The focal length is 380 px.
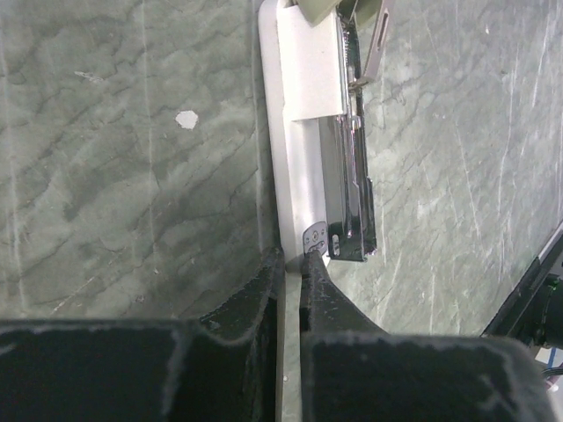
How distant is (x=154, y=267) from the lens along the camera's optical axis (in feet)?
0.422

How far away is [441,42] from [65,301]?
222 mm

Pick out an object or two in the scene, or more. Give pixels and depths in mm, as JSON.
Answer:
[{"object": "metal magazine", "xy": [354, 199], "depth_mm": 137}]

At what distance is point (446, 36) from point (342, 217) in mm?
149

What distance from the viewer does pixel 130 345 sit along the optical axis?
0.112 feet

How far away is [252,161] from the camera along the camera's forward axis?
147 millimetres

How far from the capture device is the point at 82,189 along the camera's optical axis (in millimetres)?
114

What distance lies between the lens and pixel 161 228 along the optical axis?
12.9cm

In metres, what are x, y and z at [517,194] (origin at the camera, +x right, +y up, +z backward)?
(0.197, 0.014, -0.299)

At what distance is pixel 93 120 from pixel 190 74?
3.4cm

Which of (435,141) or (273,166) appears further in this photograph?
(435,141)

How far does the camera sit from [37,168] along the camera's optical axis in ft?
0.353

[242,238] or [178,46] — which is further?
[242,238]

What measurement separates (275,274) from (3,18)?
9.7 cm

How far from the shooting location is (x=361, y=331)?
73 mm

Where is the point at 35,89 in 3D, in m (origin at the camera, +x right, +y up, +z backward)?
(-0.065, 0.032, -0.106)

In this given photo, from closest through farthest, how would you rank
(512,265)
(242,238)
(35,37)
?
(35,37) → (242,238) → (512,265)

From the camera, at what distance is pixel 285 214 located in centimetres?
14.5
